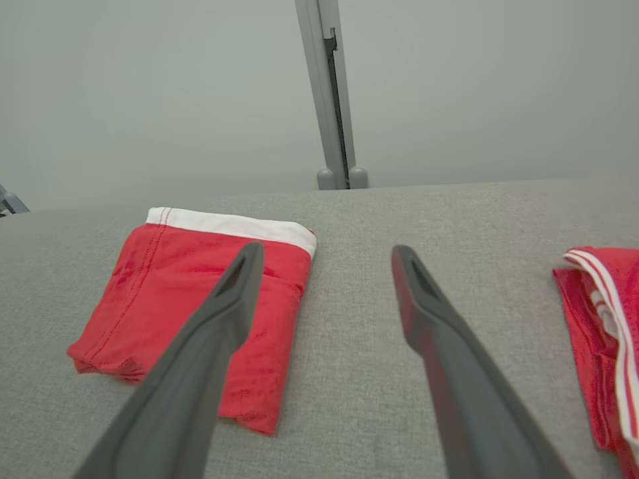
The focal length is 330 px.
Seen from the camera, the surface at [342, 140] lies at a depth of 26.3 inches.
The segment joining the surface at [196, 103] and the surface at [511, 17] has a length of 22.6 inches.
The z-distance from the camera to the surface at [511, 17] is 18.1 inches.
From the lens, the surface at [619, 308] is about 7.4 inches away.
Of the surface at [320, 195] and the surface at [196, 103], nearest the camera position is the surface at [320, 195].
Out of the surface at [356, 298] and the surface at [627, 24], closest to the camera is the surface at [356, 298].
